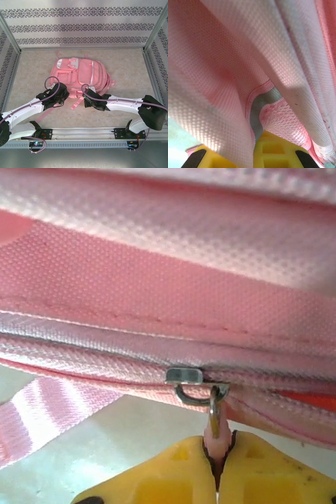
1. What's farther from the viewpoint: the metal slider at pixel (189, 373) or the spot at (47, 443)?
The spot at (47, 443).
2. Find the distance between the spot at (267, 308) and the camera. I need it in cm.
6.8 centimetres.
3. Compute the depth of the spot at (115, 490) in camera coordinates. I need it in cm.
6.9 centimetres.
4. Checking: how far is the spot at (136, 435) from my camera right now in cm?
15.2 centimetres.
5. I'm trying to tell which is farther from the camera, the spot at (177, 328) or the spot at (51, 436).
The spot at (51, 436).
